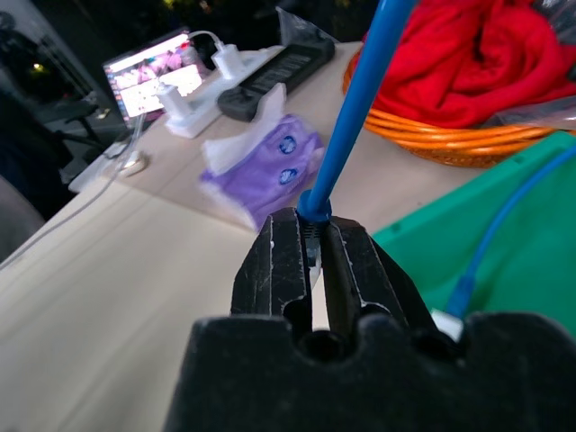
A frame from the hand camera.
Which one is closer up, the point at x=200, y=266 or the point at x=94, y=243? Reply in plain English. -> It's the point at x=200, y=266.
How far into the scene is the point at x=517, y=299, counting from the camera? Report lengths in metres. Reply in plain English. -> The camera is 0.204m from the point at x=517, y=299.
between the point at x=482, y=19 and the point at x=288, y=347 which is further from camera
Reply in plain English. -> The point at x=482, y=19 is deeper.
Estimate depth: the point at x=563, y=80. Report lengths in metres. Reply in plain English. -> 0.229m, roughly.
